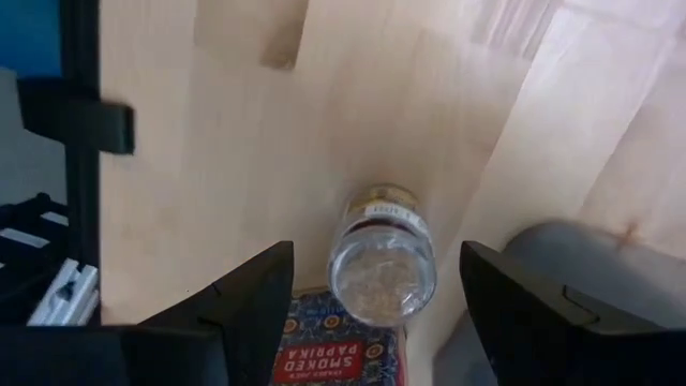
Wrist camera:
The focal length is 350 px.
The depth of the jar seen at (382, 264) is 12.0 centimetres.
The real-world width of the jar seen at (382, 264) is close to 3.7 centimetres.
